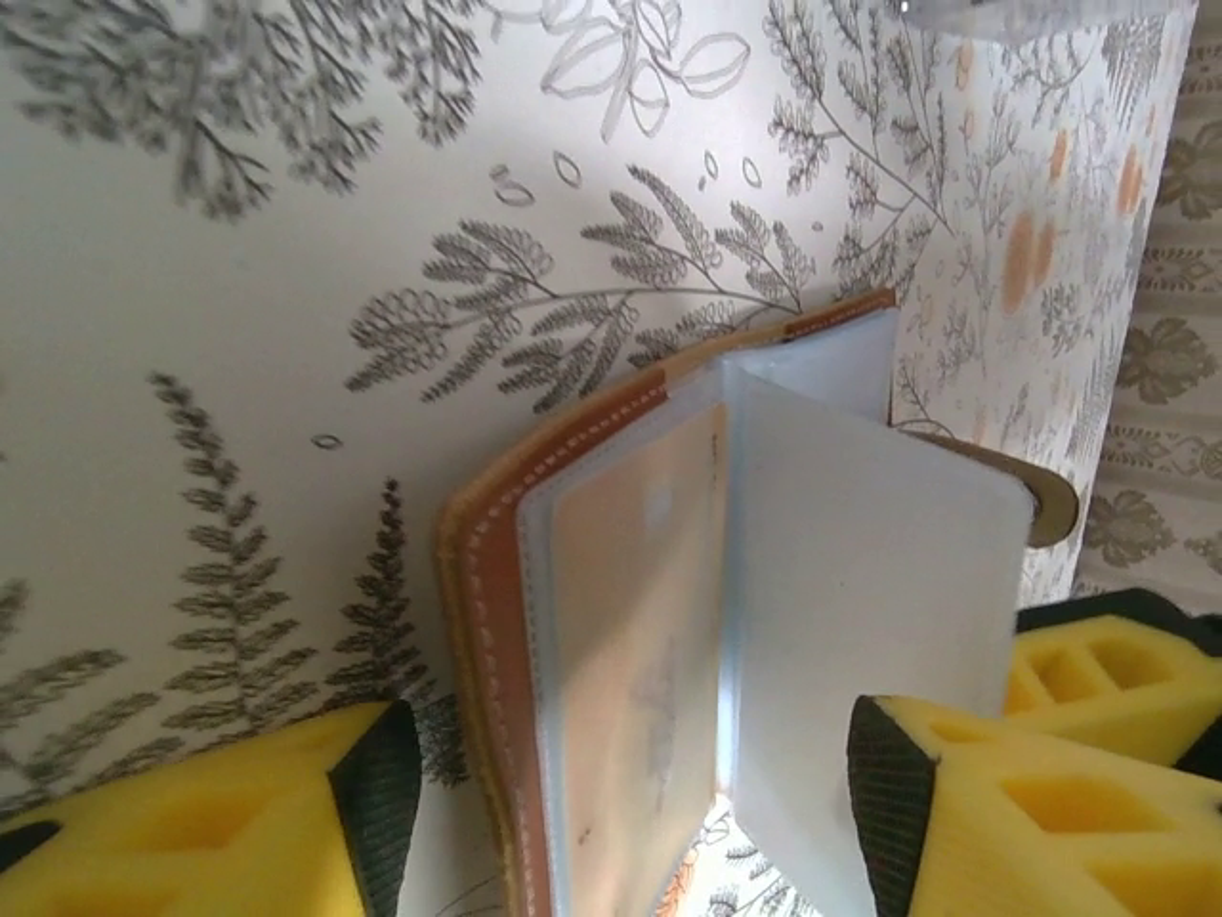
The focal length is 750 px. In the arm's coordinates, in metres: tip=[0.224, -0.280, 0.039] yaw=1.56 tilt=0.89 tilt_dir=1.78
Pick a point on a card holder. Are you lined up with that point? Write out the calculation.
Card holder: pixel (493, 660)
Going straight down, the gripper lands at: (571, 701)
Error right in the picture ~ -0.013 m
Error up in the picture ~ 0.013 m
Picture right, in the arm's axes = (cos(yaw), sin(yaw)) = (cos(1.56), sin(1.56)) = (0.011, 1.000)
Picture up, in the arm's axes = (-sin(yaw), cos(yaw)) = (-1.000, 0.011)
Move = error right * picture right + error up * picture up = -0.013 * (0.011, 1.000) + 0.013 * (-1.000, 0.011) = (-0.013, -0.013) m
New position = tip + move = (0.224, -0.280) + (-0.013, -0.013) = (0.211, -0.293) m
Distance to move = sqrt((-0.013)**2 + (-0.013)**2) = 0.018 m
Lined up (within 0.02 m)? 0.018 < 0.02, so yes
